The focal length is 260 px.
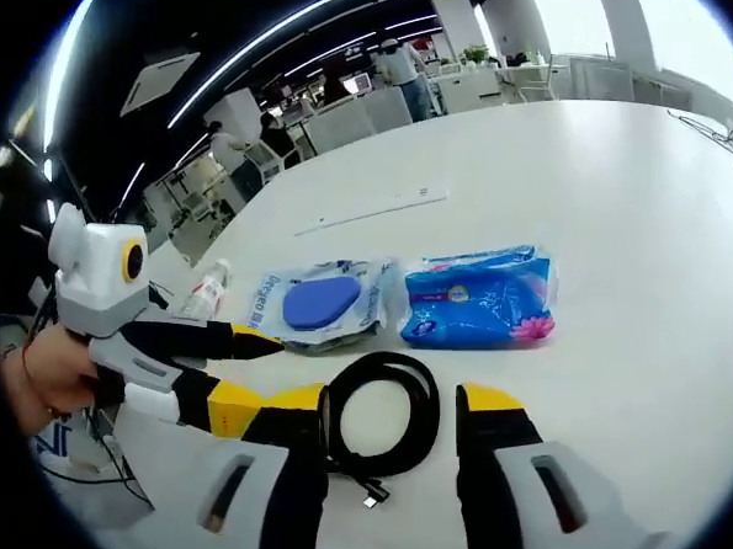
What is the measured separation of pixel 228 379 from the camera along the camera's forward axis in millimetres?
287

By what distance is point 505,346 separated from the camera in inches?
7.18

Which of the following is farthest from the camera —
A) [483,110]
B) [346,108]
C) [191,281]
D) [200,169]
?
[200,169]

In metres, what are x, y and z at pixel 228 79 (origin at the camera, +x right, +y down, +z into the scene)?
(-3.016, -4.032, 3.713)

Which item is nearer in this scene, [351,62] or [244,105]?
[351,62]

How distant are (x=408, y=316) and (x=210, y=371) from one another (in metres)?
0.302

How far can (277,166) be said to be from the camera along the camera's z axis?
2.714 meters

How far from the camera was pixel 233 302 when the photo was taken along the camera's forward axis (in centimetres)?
41.9

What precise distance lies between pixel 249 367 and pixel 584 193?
1.645 feet

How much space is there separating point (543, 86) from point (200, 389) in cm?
300.6

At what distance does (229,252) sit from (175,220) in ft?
16.852

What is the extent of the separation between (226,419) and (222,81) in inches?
239.30

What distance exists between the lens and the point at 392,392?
19.9 centimetres

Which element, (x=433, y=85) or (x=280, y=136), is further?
(x=280, y=136)

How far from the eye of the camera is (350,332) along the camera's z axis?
23.3 centimetres

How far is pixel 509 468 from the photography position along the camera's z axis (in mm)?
43

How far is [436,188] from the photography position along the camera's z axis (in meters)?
0.402

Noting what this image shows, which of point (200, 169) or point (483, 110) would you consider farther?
point (200, 169)

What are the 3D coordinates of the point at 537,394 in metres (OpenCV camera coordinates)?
(0.122, 0.089, 0.143)

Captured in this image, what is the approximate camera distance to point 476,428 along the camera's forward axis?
0.065m

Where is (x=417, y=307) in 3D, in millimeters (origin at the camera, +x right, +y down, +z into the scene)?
(46, 30, 234)

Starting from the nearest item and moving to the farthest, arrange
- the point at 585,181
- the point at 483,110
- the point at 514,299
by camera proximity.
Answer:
the point at 514,299 → the point at 585,181 → the point at 483,110

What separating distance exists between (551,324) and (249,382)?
31.6cm
